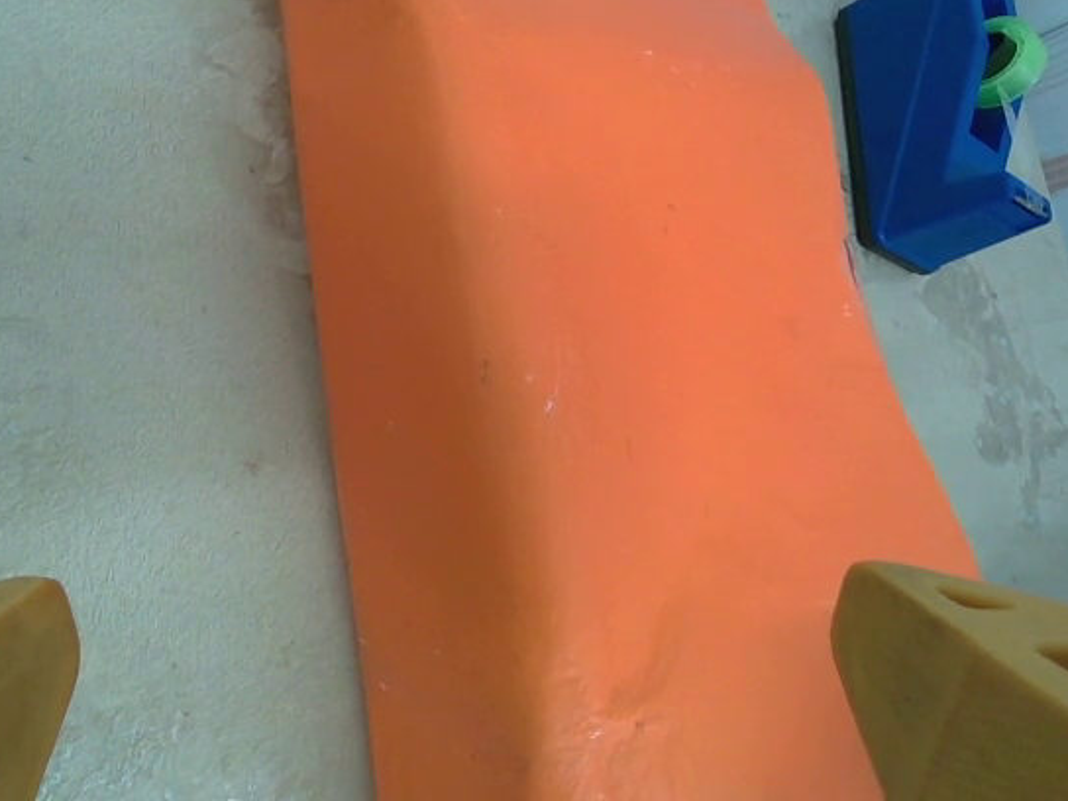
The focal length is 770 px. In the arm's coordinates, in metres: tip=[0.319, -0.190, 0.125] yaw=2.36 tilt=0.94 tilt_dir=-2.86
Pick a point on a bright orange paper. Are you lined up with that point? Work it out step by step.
Bright orange paper: at (625, 442)
Going straight down, the gripper lands at: (188, 593)
Gap right in the image: about 0.069 m
Gap up in the image: about 0.032 m
Image right, in the arm's axes = (cos(yaw), sin(yaw)) = (cos(2.36), sin(2.36)) = (-0.710, 0.704)
Image up, in the arm's axes = (-sin(yaw), cos(yaw)) = (-0.704, -0.710)
Move = gap right * image right + gap up * image up = 0.069 * (-0.710, 0.704) + 0.032 * (-0.704, -0.710) = (-0.072, 0.026) m
Target = tip + move = (0.319, -0.190) + (-0.072, 0.026) = (0.247, -0.164) m
Length of the move = sqrt((-0.072)^2 + 0.026^2) = 0.077 m
Lined up (within 0.02 m)? 0.077 >= 0.02, so no
